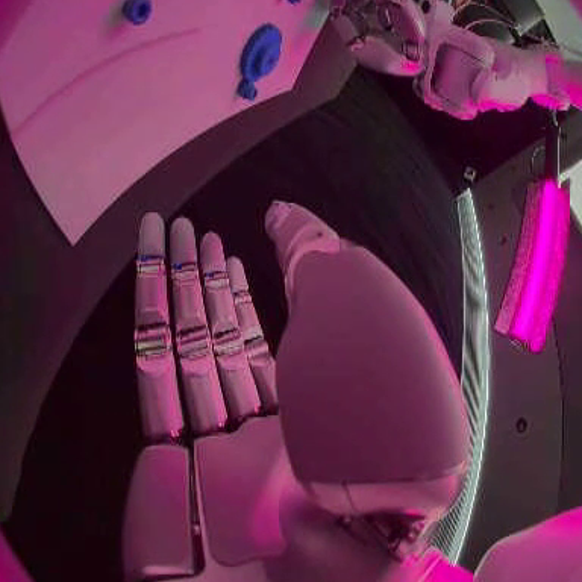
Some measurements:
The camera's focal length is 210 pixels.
<question>whats closer to the camera the surface at (203,97) or the surface at (140,208)
(A) the surface at (140,208)
(B) the surface at (203,97)</question>
<answer>B</answer>
<question>Find the depth of the surface at (141,200).
(A) 19 cm
(B) 32 cm
(C) 7 cm
(D) 12 cm</question>
<answer>A</answer>
<question>How do the surface at (162,137) and the surface at (143,99) compare, which is closer to the camera?
(A) the surface at (143,99)
(B) the surface at (162,137)</question>
<answer>A</answer>
<question>For this image, determine the depth of the surface at (147,138).
(A) 14 cm
(B) 7 cm</question>
<answer>A</answer>
<question>Not the pixel distance, the real one: how far is the surface at (203,97) from the surface at (137,172)?
(A) 5 cm
(B) 9 cm</question>
<answer>B</answer>
<question>How far off is the surface at (137,172) from whoever took this picture?
(A) 7 cm
(B) 4 cm
(C) 15 cm</question>
<answer>C</answer>
